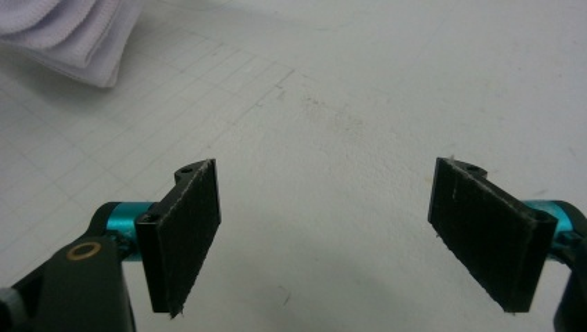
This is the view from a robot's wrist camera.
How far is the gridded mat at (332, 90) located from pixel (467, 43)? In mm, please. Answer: 127 millimetres
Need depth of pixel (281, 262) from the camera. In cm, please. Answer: 14.2 centimetres
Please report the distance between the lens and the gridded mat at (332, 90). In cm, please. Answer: 21.8 centimetres
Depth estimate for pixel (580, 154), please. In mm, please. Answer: 172 millimetres
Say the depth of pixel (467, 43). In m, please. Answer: 0.247 metres
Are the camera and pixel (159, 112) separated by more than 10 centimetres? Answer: yes
